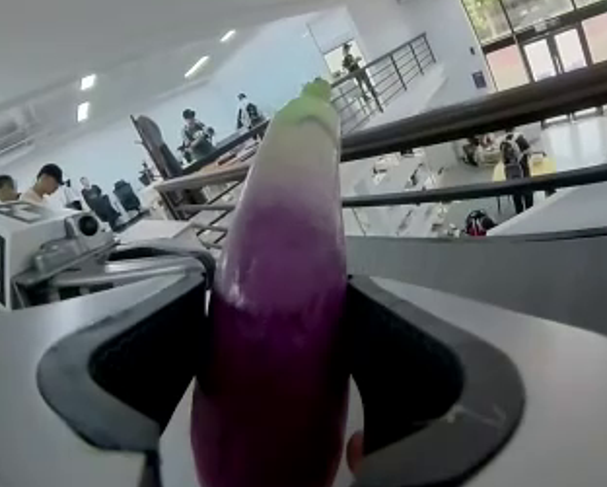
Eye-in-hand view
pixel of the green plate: no green plate in view
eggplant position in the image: (279, 330)
